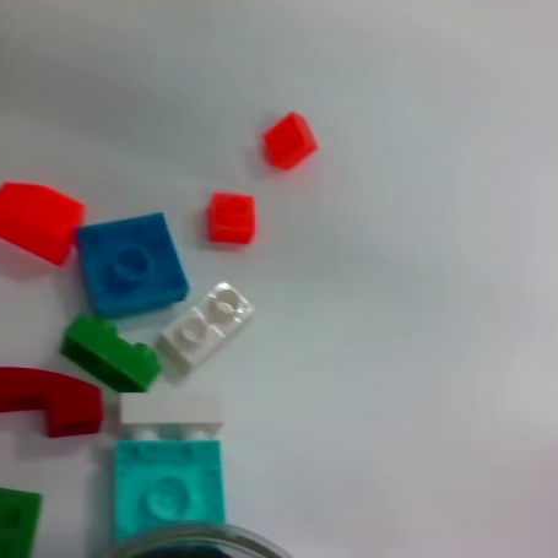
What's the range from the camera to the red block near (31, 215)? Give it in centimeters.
24.8 cm.
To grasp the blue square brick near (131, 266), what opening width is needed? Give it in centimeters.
Around 3.3 cm across.
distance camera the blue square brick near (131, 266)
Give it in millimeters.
It's about 252 mm away.
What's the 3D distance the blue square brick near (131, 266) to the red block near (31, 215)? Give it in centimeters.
I'd say 3.8 cm.
